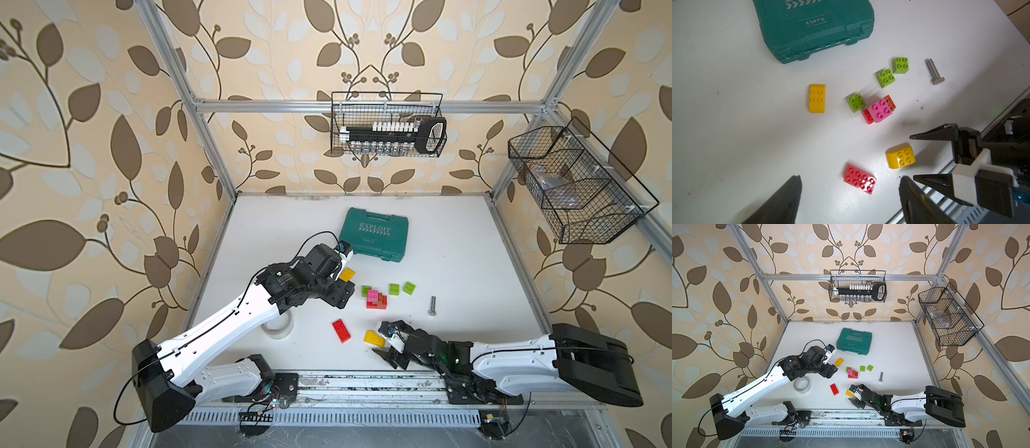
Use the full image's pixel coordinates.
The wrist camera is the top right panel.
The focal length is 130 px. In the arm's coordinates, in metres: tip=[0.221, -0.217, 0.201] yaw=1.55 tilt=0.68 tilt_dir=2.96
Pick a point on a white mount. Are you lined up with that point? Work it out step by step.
White mount: at (964, 179)
Spot straight below the gripper: (840, 154)
Error right in the picture ~ 0.152 m
Error up in the picture ~ -0.018 m
Picture right, in the arm's axes = (cos(yaw), sin(yaw)) = (cos(1.55), sin(1.55)) = (0.021, 1.000)
Picture up, in the arm's axes = (-sin(yaw), cos(yaw)) = (-1.000, 0.021)
Move = error right * picture right + error up * picture up = 0.152 * (0.021, 1.000) + (-0.018) * (-1.000, 0.021) = (0.021, 0.152) m
Goal = tip + move = (0.221, -0.217) + (0.021, 0.152) = (0.242, -0.065) m
Distance to move = sqrt(0.021**2 + 0.152**2) = 0.153 m
Lined up (within 0.02 m)? 0.153 >= 0.02, so no
